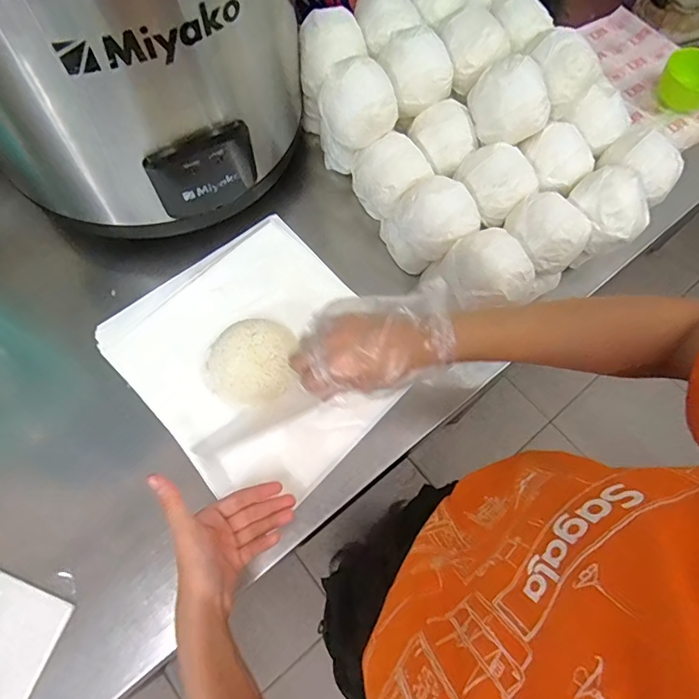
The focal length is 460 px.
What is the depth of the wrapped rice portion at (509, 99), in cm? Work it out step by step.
Opposite edges: (511, 54), (511, 145)
Real size ≈ 10.1 cm
Apparent size = 145 − 54 = 91 px
Depth = focal length × real size / apparent size = 460 × 10.1 / 91 = 51.1 cm
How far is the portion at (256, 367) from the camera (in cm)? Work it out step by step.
Opposite edges: (204, 373), (294, 373)
Real size ≈ 9.3 cm
Apparent size = 294 − 204 = 90 px
Depth = focal length × real size / apparent size = 460 × 9.3 / 90 = 47.5 cm
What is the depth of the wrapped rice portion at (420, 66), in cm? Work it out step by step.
Opposite edges: (400, 31), (429, 106)
Real size ≈ 9.2 cm
Apparent size = √((429 − 400)² + (106 − 31)²) = 80 px
Depth = focal length × real size / apparent size = 460 × 9.2 / 80 = 52.9 cm
